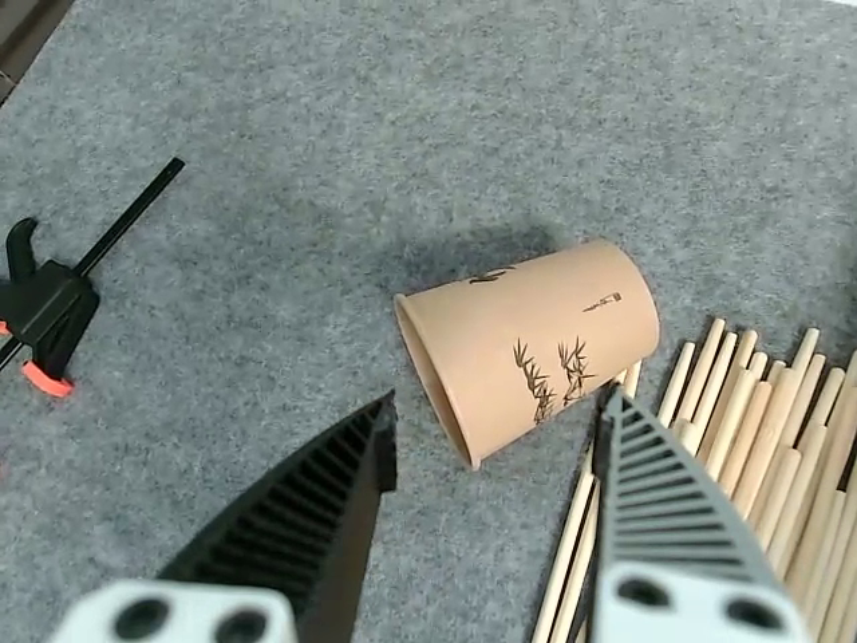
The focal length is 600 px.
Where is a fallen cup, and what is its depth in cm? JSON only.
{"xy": [529, 350], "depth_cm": 21.4}
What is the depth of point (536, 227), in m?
0.29
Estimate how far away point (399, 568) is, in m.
0.25
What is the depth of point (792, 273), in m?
0.27
